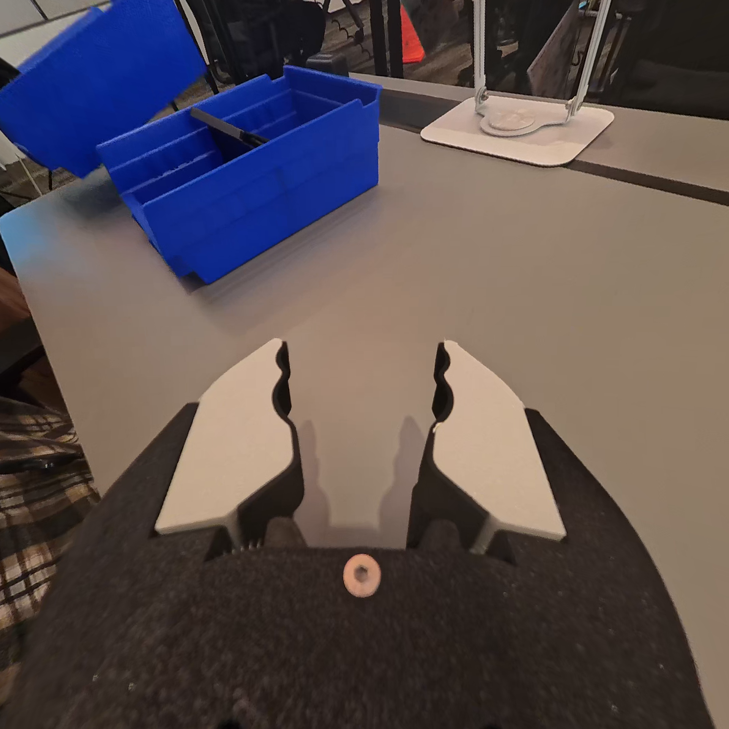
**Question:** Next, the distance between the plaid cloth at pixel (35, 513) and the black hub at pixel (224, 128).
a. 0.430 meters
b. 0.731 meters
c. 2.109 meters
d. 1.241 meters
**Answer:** a.

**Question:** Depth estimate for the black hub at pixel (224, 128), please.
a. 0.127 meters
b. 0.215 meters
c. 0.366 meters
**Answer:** c.

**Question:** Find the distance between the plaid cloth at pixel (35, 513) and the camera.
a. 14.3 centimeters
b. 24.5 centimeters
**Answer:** b.

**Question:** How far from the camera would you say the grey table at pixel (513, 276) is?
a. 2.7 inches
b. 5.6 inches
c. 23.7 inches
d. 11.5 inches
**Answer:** d.

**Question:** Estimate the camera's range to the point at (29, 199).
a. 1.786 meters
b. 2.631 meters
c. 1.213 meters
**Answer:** b.

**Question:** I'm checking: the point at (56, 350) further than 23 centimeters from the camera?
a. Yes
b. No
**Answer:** a.

